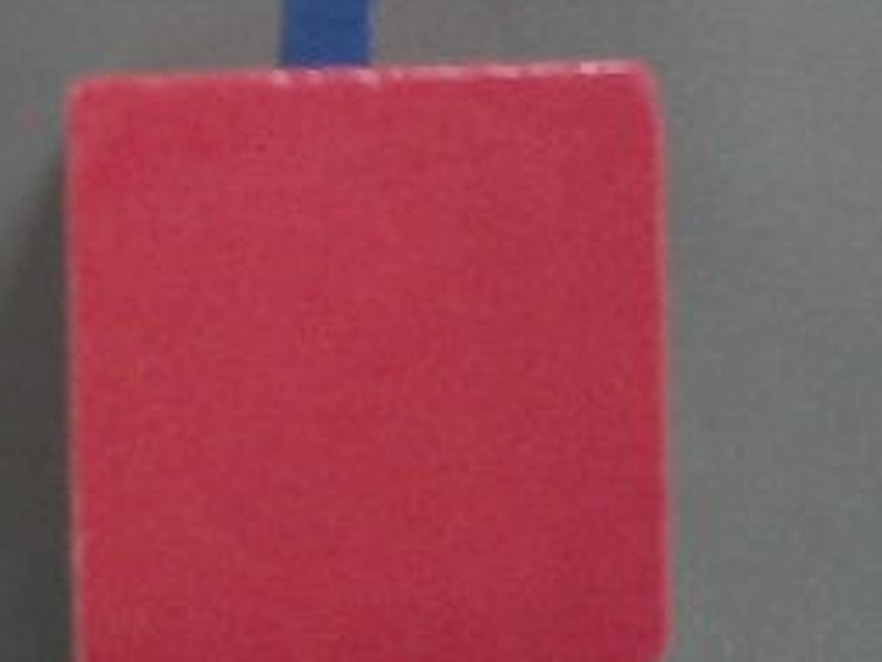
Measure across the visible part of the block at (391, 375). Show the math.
Physical size ≈ 4.9 cm
Edges: (72, 383), (660, 369)
Size in the image = √((660 - 72)² + (383 - 369)²) = 588 px
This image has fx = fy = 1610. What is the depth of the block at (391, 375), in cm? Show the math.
Depth = focal length · physical size / size in the image = 1610 · 4.9 / 588 = 13.4 cm
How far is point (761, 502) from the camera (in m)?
0.18
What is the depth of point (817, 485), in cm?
18.2
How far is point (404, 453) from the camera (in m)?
0.13
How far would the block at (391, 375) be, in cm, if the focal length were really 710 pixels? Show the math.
Depth = focal length · physical size / size in the image = 710 · 4.9 / 588 = 5.9 cm
